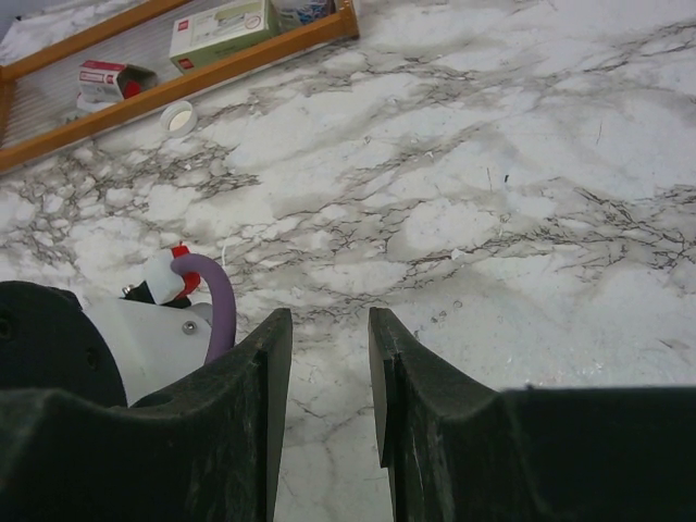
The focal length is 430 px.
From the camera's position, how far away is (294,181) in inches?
14.74

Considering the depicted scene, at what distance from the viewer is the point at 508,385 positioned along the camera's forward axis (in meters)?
0.26

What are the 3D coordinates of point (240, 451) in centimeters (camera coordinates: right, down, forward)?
(-1.9, 3.3, 7.3)

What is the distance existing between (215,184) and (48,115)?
1.024 feet

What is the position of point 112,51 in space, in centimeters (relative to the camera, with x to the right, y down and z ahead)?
(-29.9, -26.6, 53.3)

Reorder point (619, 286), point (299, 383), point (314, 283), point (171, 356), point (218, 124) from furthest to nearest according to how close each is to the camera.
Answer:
1. point (218, 124)
2. point (314, 283)
3. point (299, 383)
4. point (619, 286)
5. point (171, 356)

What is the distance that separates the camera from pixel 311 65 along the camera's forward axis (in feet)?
1.40

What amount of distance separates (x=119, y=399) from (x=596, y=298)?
263 millimetres

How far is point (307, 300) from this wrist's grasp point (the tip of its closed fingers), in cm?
17.7

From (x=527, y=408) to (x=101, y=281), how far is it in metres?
0.44

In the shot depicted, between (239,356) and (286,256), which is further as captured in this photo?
(286,256)

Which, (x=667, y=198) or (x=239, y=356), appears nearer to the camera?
(x=239, y=356)

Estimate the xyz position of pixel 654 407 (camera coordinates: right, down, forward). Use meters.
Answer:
(0.024, 0.012, 0.034)

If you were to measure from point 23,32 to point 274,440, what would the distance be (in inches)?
33.11

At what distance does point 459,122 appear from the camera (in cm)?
34.7

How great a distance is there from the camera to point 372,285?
31.3 cm

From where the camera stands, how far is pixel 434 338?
28.5 centimetres

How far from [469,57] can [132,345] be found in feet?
1.15

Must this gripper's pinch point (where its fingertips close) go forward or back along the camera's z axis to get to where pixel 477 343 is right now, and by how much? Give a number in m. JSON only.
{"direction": "forward", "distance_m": 0.126}

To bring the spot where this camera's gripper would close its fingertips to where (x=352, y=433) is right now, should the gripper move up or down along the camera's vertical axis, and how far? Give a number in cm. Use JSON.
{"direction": "down", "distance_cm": 9.2}

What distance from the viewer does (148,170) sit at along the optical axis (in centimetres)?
43.9

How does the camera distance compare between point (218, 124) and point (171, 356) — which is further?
point (218, 124)

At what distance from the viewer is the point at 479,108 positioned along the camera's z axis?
346 millimetres

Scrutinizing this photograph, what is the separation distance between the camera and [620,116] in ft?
1.00

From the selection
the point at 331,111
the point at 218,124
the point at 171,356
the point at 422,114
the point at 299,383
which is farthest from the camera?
the point at 218,124

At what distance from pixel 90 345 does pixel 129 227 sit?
340 millimetres

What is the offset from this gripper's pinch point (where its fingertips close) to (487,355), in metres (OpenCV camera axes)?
(0.094, 0.040, 0.121)
